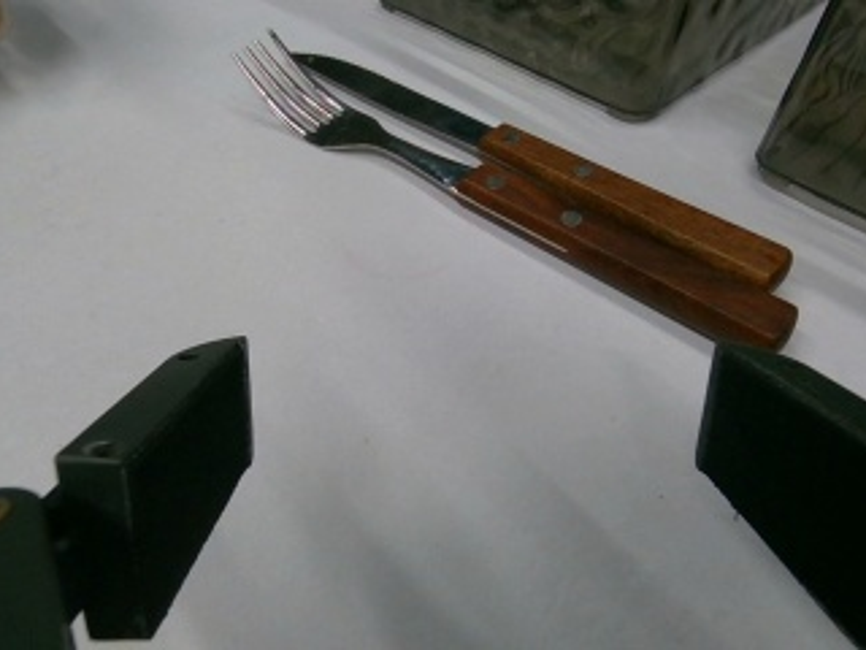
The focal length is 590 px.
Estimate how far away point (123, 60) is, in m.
0.26
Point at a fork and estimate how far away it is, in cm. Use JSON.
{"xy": [713, 304], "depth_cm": 14.3}
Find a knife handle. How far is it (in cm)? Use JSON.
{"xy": [710, 236], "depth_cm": 15.4}
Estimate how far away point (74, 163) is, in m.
0.21
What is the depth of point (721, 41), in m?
0.21
